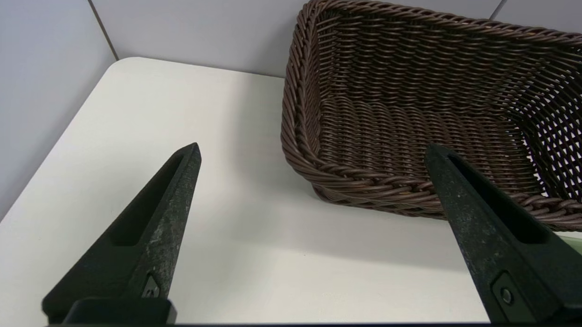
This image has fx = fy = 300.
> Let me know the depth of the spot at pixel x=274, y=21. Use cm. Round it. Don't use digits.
Thirty-one centimetres.
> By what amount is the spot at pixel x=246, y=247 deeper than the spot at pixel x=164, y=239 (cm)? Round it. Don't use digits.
Seventeen centimetres.
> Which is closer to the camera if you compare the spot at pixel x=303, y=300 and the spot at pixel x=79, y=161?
The spot at pixel x=303, y=300.
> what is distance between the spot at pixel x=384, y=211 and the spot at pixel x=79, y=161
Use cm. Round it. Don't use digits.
Twenty-nine centimetres.
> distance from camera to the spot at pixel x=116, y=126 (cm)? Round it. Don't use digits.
Thirty-one centimetres.
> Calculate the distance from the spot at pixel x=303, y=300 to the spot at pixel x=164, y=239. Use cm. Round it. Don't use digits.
Eighteen centimetres.
